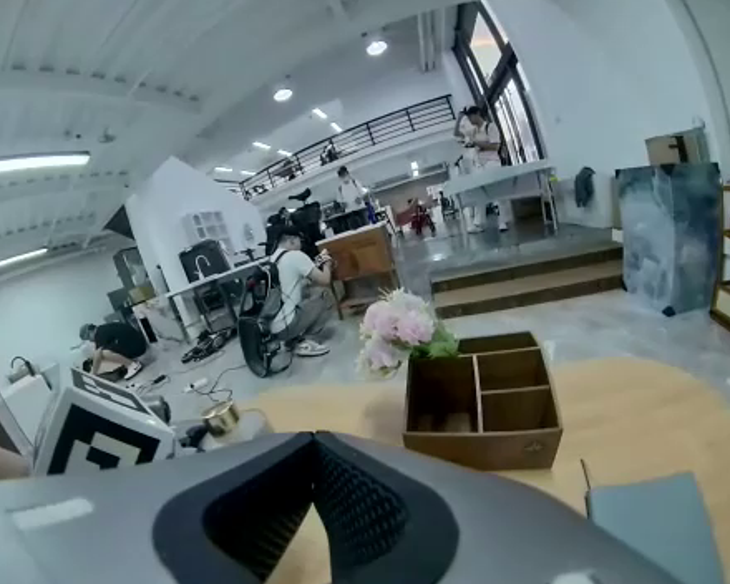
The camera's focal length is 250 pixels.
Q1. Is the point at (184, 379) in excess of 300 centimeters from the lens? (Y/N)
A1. N

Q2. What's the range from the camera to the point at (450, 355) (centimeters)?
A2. 34.8 centimeters

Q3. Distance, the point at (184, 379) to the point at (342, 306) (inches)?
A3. 62.5 inches

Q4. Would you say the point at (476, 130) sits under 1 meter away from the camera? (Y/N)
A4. N

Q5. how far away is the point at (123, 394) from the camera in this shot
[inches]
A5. 4.5 inches

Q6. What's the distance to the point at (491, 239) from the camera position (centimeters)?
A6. 255.1 centimeters

